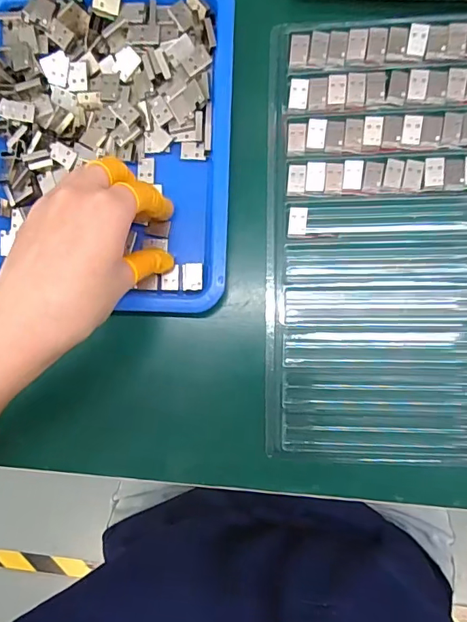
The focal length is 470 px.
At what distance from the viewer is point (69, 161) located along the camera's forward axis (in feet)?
1.085

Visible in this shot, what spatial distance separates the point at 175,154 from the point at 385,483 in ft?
0.876

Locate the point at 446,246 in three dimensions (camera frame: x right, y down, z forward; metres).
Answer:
(0.140, -0.042, 0.333)

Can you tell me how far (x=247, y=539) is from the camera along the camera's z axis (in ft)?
1.019

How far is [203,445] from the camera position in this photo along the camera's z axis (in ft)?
1.088

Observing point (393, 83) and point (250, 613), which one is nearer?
point (250, 613)

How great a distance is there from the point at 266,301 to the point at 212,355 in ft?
0.177

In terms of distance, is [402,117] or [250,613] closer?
[250,613]

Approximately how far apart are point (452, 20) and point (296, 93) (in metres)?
0.106

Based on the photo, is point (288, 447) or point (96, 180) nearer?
point (96, 180)

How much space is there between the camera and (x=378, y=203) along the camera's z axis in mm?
334

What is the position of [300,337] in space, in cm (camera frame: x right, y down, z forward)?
(4.5, 1.9, 33.2)

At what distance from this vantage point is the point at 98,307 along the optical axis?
0.249m

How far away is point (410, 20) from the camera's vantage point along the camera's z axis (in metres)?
0.339

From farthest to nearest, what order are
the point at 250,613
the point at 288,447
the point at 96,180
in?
the point at 288,447, the point at 96,180, the point at 250,613

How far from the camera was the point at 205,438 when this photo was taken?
332 mm

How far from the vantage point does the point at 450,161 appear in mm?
331

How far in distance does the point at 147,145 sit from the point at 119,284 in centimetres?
12.1

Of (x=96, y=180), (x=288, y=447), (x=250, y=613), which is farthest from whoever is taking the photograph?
(x=288, y=447)

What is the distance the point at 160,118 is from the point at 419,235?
190 mm

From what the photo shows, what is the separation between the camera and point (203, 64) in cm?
32.7

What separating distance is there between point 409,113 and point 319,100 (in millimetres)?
58

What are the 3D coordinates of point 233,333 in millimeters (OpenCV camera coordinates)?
(-1, 17, 338)
